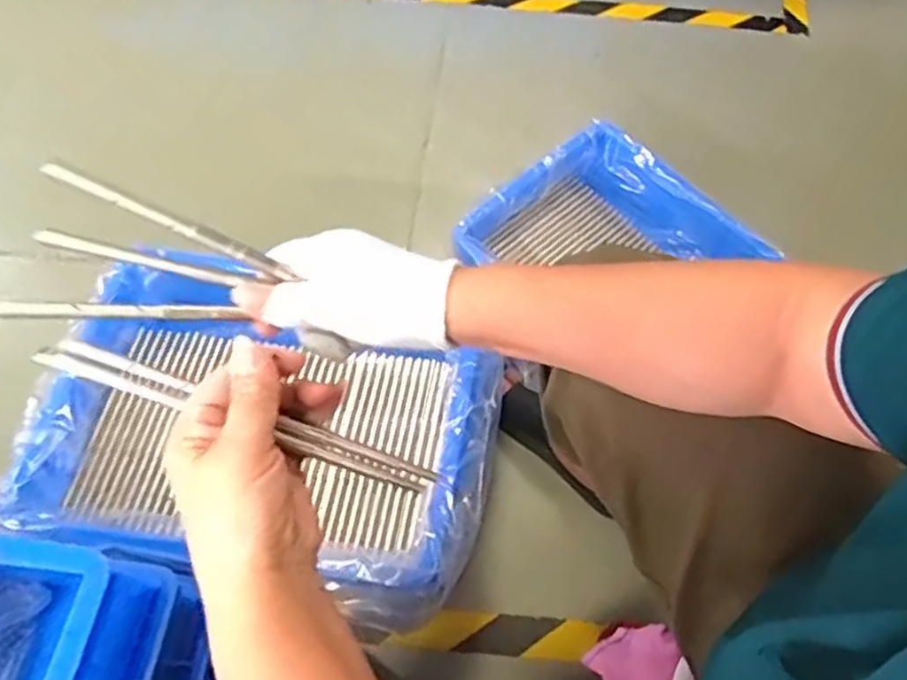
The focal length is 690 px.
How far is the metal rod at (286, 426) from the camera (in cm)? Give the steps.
Opposite edges: (48, 350), (434, 485)
Physical size ≈ 22.6 cm
Size in pixels = √((434 - 48)² + (485 - 350)²) = 409 px
Depth = focal length × physical size / size in pixels = 690 × 22.6 / 409 = 38.1 cm
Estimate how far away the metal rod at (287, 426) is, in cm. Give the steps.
Opposite edges: (53, 350), (433, 484)
Physical size ≈ 22.6 cm
Size in pixels = √((433 - 53)² + (484 - 350)²) = 403 px
Depth = focal length × physical size / size in pixels = 690 × 22.6 / 403 = 38.7 cm
